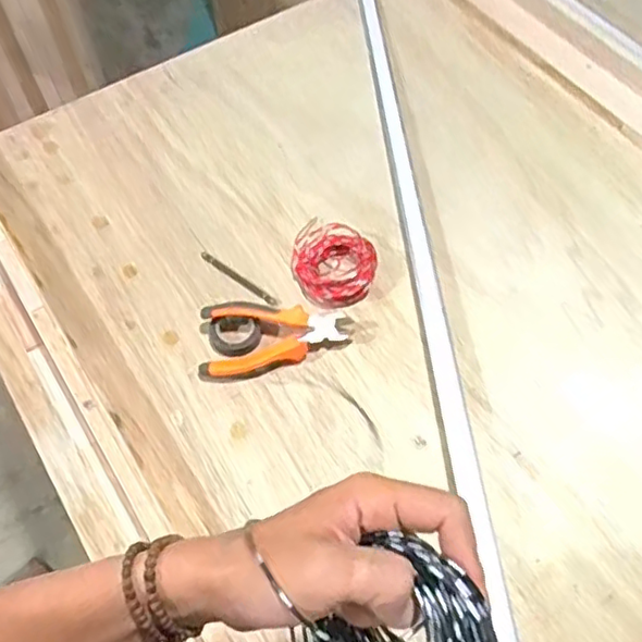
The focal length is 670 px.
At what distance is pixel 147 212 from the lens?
80.6 centimetres

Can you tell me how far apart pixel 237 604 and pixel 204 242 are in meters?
0.55

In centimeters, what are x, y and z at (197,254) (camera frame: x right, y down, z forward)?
(-14.3, -7.8, 77.1)

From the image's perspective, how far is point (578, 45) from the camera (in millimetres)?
899

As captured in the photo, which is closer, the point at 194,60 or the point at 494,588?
the point at 494,588

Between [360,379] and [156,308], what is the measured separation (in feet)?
0.79

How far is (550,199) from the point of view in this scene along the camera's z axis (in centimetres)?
79.8

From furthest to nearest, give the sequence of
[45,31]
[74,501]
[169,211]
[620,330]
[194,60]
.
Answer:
[45,31], [194,60], [169,211], [620,330], [74,501]

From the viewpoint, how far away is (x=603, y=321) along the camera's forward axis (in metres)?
0.72

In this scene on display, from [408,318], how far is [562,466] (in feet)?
0.69

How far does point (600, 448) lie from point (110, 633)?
19.59 inches

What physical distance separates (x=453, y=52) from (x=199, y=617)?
2.741 feet

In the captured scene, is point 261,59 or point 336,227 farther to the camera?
point 261,59

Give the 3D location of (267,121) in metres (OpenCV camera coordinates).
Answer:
(-0.071, -0.264, 0.881)

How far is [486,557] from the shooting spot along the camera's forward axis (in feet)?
1.82

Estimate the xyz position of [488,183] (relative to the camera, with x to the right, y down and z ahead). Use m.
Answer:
(0.203, -0.167, 0.808)

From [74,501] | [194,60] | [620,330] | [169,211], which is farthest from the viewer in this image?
[194,60]

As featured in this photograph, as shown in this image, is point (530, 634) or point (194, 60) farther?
point (194, 60)

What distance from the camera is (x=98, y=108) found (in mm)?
882

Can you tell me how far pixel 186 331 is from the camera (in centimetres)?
71.1

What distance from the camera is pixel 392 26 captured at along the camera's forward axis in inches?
37.32

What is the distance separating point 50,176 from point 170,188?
0.504ft

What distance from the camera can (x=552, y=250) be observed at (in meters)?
0.77
